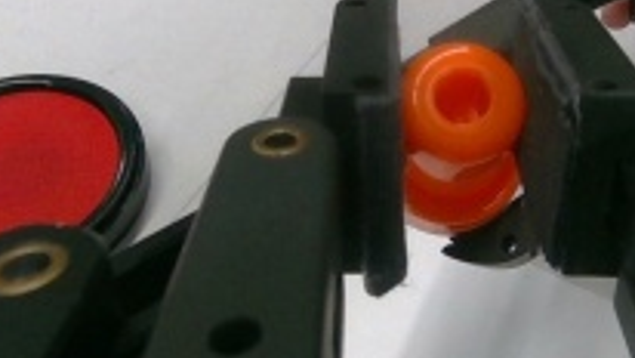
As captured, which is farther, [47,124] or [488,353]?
[47,124]

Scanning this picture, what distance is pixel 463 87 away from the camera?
0.348ft

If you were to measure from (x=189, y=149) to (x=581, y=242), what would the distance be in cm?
15.6

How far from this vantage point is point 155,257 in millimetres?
82

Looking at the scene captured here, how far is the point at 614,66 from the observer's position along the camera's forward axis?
8.2 centimetres

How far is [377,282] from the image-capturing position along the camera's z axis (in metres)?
0.09

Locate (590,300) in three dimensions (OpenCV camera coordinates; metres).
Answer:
(0.082, 0.037, 0.196)

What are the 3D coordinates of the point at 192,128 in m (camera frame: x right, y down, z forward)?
(-0.040, -0.017, 0.226)

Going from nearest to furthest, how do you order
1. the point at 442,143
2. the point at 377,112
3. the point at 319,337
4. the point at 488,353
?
the point at 319,337, the point at 377,112, the point at 442,143, the point at 488,353

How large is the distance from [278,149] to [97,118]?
5.75 inches

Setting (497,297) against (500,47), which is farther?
(497,297)

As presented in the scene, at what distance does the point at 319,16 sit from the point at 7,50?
0.354ft

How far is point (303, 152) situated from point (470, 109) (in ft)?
0.13

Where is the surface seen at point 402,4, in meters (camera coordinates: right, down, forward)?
(0.034, -0.069, 0.259)

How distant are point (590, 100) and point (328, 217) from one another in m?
0.04

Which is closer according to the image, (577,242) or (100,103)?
(577,242)

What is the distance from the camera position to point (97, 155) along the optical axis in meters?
0.20

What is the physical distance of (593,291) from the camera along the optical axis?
0.648ft

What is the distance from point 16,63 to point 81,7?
0.103 ft

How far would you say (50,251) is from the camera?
6.8 cm

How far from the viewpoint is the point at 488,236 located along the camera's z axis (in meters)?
0.12

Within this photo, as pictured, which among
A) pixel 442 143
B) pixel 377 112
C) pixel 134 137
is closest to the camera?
pixel 377 112

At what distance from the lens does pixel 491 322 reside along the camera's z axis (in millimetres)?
193
